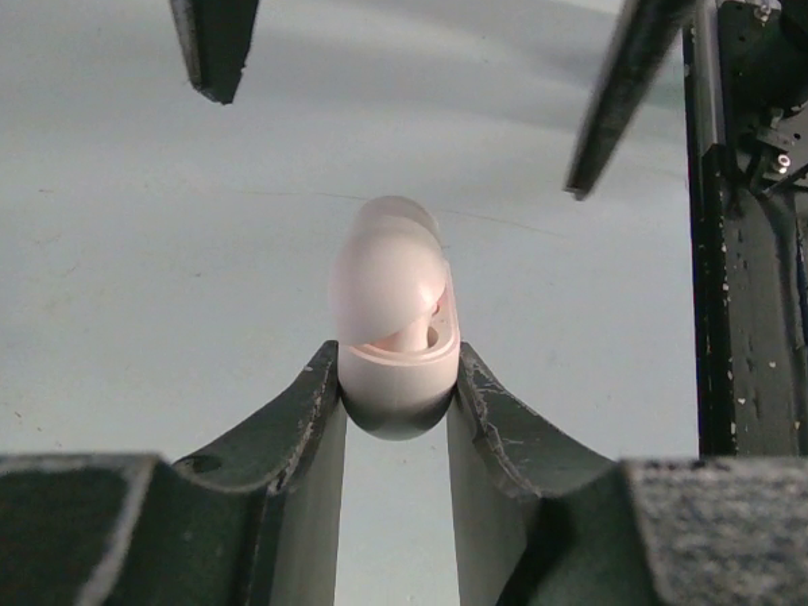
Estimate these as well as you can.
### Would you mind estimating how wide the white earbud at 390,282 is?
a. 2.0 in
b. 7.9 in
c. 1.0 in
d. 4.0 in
c

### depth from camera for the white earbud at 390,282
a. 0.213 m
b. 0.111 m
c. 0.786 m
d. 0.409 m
b

